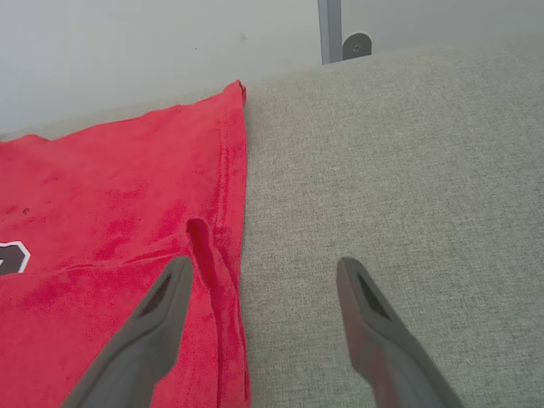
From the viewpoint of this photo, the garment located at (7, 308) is 20.1 cm away.
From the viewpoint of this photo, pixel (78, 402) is 6.2 cm away.
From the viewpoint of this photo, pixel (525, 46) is 30.6 cm away.
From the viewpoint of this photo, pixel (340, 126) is 26.6 cm away.
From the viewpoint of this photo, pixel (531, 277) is 17.6 cm away.
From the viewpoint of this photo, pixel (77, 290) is 20.1 cm away.
